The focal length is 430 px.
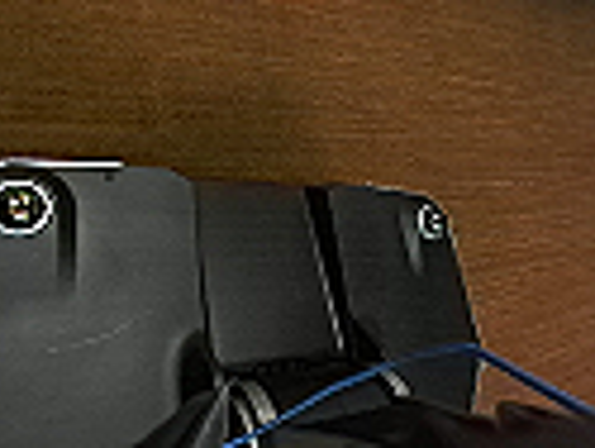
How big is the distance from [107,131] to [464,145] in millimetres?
786

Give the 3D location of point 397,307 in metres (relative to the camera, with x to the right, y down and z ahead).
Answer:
(0.139, 0.117, 0.608)

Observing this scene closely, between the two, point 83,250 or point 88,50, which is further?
point 88,50

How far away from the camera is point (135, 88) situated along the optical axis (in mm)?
804

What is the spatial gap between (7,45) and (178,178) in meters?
0.466

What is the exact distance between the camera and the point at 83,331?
42.6cm

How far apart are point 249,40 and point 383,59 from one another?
0.312m

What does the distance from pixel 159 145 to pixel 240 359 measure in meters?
0.427

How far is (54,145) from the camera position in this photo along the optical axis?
0.695 metres

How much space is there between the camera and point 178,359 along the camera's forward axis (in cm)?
44.8

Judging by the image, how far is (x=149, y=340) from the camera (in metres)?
0.445

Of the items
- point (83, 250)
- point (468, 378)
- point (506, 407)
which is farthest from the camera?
point (468, 378)

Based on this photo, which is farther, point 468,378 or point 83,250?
point 468,378

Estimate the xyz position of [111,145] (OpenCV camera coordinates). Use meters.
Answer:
(-0.321, -0.136, 0.744)

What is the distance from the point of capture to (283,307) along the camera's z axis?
56.0cm

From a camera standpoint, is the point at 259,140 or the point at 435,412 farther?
the point at 259,140

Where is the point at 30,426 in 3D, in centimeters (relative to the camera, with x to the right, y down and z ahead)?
(-24.3, 18.5, 39.1)

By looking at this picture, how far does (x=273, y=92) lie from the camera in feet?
2.896

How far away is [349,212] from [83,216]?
34.5 centimetres

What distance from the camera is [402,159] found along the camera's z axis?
972mm

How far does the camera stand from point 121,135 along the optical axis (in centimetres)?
74.1

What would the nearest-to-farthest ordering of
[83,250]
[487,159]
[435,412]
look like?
[435,412] < [83,250] < [487,159]

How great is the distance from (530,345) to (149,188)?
95.7 centimetres
